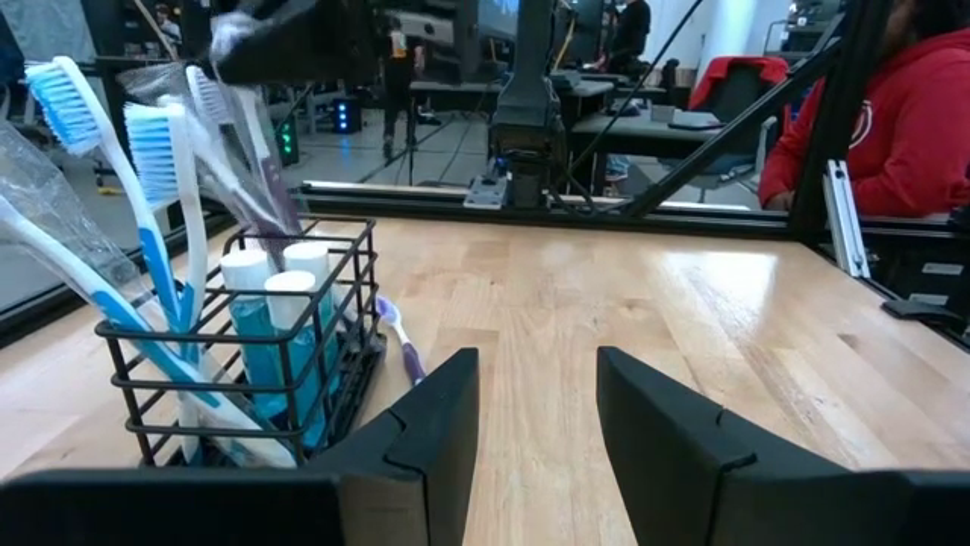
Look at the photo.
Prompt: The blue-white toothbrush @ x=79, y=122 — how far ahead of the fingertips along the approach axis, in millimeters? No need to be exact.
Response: About 83 millimeters along the axis.

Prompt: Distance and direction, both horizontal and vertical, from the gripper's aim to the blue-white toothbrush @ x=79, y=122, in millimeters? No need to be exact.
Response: Just 156 millimeters to the left and 48 millimeters up.

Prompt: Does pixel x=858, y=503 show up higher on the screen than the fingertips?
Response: No.

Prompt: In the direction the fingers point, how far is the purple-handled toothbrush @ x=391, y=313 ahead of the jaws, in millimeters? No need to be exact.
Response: 270 millimeters in the pointing direction.

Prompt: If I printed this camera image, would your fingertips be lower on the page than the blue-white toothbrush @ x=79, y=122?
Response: Yes.

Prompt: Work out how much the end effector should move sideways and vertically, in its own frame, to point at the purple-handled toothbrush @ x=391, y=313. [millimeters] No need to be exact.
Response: The in-plane displacement from the gripper axis to the purple-handled toothbrush @ x=391, y=313 amounts to 91 millimeters to the left and 108 millimeters down.

